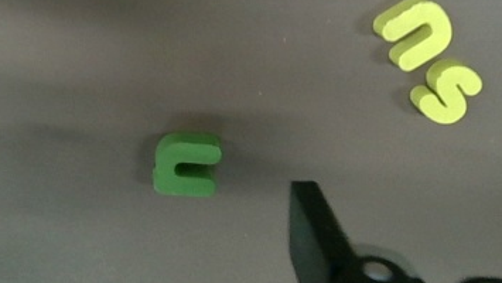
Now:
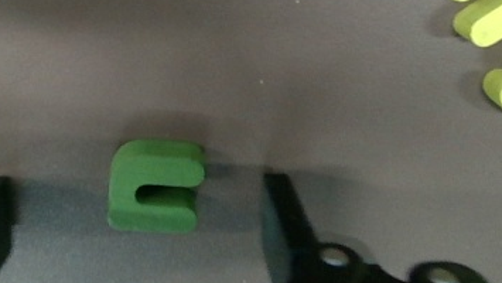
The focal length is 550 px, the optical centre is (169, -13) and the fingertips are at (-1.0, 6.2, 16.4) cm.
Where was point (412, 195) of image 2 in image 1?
[364, 175]
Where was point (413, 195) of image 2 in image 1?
[365, 175]
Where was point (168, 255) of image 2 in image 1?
[193, 211]
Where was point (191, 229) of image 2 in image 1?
[211, 194]
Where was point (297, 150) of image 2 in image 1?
[285, 143]
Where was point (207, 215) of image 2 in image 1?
[222, 185]
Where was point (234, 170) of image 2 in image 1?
[240, 152]
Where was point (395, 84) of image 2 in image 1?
[350, 95]
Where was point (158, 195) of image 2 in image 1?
[189, 170]
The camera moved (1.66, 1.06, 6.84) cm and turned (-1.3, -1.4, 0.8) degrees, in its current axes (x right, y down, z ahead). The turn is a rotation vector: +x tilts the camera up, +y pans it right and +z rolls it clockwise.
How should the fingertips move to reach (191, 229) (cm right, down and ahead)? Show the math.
Match in image 1: (211, 194)
Lens distortion: small
With the camera's turn undone = (211, 194) rotated by (1.3, 1.4, -0.8) degrees = (227, 180)
Parallax in y = 180 - 229 = -49 px
Pixels from centre = 180 - (-13) = 193 px
Depth = (focal length · move down - pixels from centre · move ahead) / parallax = (550 · 1.06 - 193 · 6.84) / (-49) = (583 - 1320.12) / (-49) = -737.12 / (-49) = 15.0 cm
Right of the camera = (x - centre x) · depth / focal length = (191 - 169) · 15.0 / 550 = 0.6 cm
Down from the camera = (y - centre y) · depth / focal length = (229 - (-13)) · 15.0 / 550 = 6.6 cm
Offset = (right, down, depth) - fingertips = (0.6, 6.6, 15.0) - (-1.0, 6.2, 16.4) = (1.6, 0.4, -1.4) cm
Would closing now pinch that exact spot? yes
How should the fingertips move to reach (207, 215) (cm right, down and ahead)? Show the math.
Match in image 1: (222, 185)
Lens distortion: small
With the camera's turn undone = (222, 185) rotated by (1.3, 1.4, -0.8) degrees = (238, 171)
Parallax in y = 171 - 215 = -44 px
Pixels from centre = 171 - (-13) = 184 px
Depth = (focal length · move down - pixels from centre · move ahead) / parallax = (550 · 1.06 - 184 · 6.84) / (-44) = (583 - 1258.56) / (-44) = -675.56 / (-44) = 15.4 cm
Right of the camera = (x - centre x) · depth / focal length = (207 - 169) · 15.4 / 550 = 1.1 cm
Down from the camera = (y - centre y) · depth / focal length = (215 - (-13)) · 15.4 / 550 = 6.4 cm
Offset = (right, down, depth) - fingertips = (1.1, 6.4, 15.4) - (-1.0, 6.2, 16.4) = (2.1, 0.2, -1.0) cm
Would closing now pinch that exact spot? maybe
